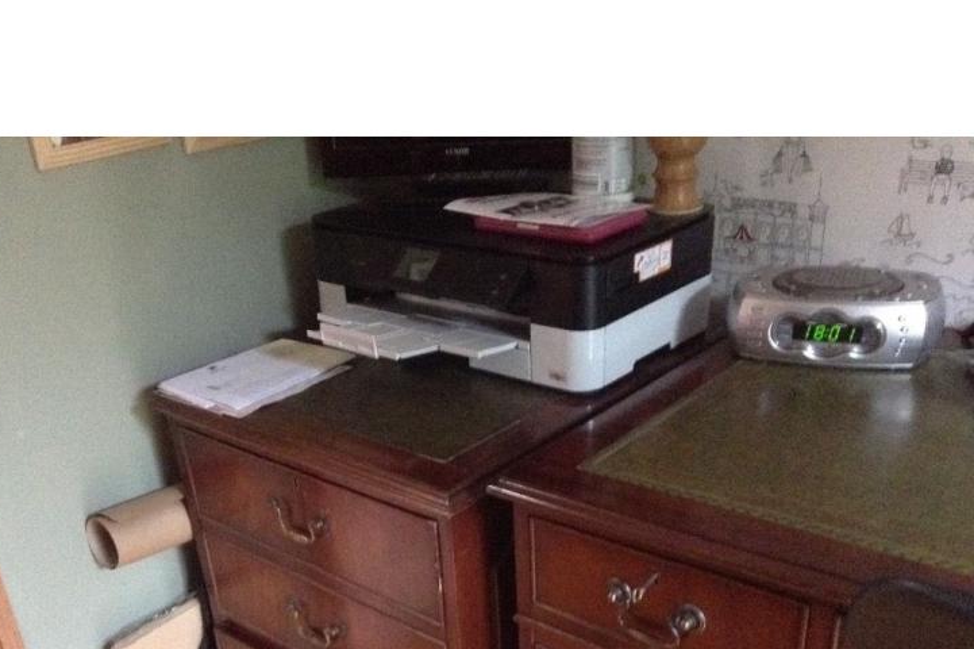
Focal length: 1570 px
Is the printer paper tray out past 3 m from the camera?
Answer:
No.
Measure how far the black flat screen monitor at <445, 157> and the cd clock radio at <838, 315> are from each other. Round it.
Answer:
0.6 m.
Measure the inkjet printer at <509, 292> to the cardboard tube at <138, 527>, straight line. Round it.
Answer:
0.7 m.
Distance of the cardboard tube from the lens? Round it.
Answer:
2.3 m.
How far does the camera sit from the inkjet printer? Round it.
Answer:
2.1 m.
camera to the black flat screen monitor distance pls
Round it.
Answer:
2.3 m.
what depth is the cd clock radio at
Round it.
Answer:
2.0 m.
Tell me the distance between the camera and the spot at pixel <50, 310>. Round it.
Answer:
2.2 m.
